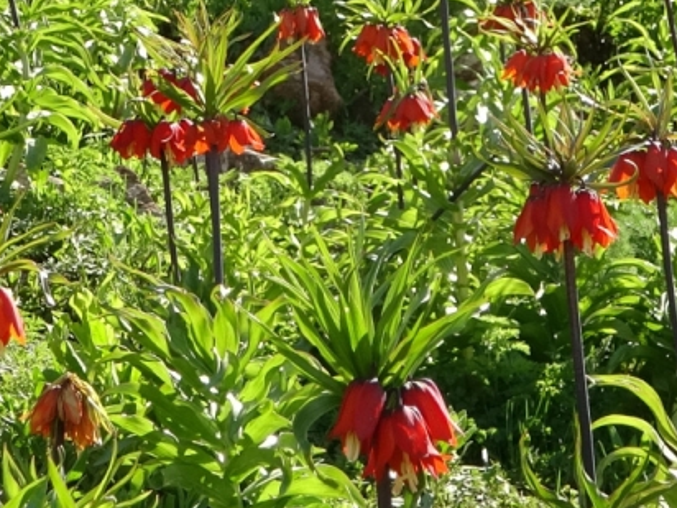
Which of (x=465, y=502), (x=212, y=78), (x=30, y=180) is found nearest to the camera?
(x=212, y=78)

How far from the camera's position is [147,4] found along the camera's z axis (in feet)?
43.9

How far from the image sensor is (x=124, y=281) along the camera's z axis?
30.4 ft

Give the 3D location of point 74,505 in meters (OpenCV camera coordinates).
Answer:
(-0.35, 0.34, 4.55)

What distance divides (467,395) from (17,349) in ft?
3.83

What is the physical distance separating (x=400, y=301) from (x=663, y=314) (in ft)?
14.3

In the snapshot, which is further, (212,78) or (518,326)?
(518,326)

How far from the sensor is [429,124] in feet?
31.8

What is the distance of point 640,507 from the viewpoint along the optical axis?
4891mm

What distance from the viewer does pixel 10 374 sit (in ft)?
27.8

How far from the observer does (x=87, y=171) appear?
35.4 ft

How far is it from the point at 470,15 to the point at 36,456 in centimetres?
372

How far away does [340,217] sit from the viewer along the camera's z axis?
30.3 feet

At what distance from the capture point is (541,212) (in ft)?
17.9

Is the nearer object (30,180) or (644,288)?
(644,288)

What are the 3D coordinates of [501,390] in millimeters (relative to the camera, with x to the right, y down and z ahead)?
(419, 349, 8690)

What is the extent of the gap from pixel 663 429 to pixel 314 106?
7882mm

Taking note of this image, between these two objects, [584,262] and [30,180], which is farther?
[30,180]

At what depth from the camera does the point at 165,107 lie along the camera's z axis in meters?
7.28

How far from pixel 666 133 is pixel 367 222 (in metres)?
2.66

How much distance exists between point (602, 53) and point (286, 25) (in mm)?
5041

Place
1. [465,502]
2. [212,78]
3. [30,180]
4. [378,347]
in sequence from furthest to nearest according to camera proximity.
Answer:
[30,180]
[465,502]
[212,78]
[378,347]

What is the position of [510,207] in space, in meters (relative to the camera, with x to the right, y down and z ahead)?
(0.47, -0.13, 9.30)
